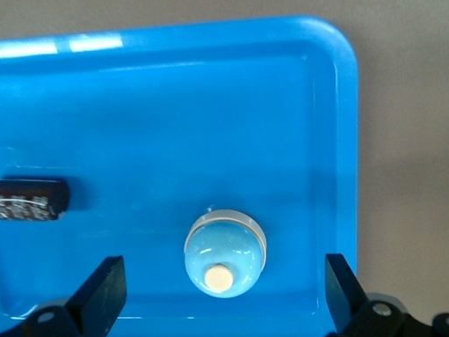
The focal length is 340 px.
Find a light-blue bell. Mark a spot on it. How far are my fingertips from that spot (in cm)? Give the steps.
Where the fingertips would meet: pixel (224, 260), depth ≈ 16.4 cm
Light-blue bell: pixel (224, 255), depth ≈ 24.0 cm
Ahead = object depth - fingertip depth = 24.0 - 16.4 = 7.6 cm
Right of the fingertips ≈ -0.5 cm
Down from the fingertips ≈ 2.4 cm
Distance = sqrt(ahead^2 + right^2 + down^2) = sqrt(7.6^2 + (-0.5)^2 + 2.4^2) = 8.0 cm
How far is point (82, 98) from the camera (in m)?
0.252
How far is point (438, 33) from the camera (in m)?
0.228
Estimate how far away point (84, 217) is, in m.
0.277
